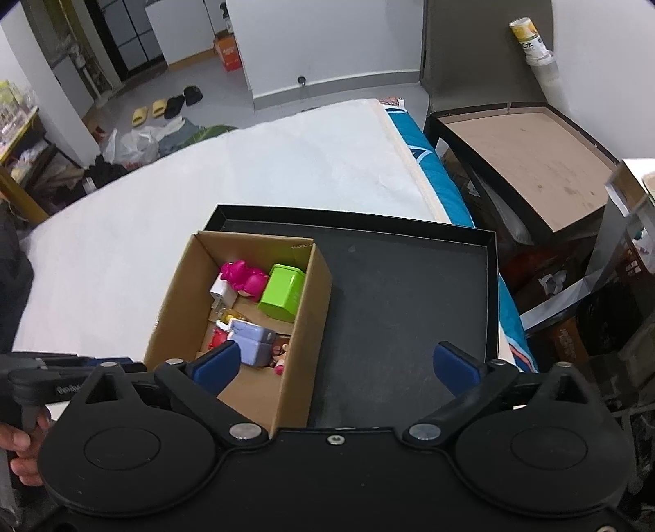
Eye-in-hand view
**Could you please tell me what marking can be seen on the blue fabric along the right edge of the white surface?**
A white pattern

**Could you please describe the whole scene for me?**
A black gripper with blue pads is held over a white-covered surface, where an open cardboard box of small colourful items sits in a black tray. A hand is partly visible at the left edge. Behind are a grey floor with some footwear, white walls, and assorted boxes and clutter on the right.

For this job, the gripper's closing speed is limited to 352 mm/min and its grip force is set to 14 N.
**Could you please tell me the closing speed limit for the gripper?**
352 mm/min

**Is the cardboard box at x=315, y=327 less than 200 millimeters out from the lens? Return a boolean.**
false

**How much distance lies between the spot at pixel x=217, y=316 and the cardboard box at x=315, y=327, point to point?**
They're about 149 millimeters apart.

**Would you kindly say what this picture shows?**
It shows a gripper's view of an open box of small colourful objects resting in a dark tray in an indoor room.

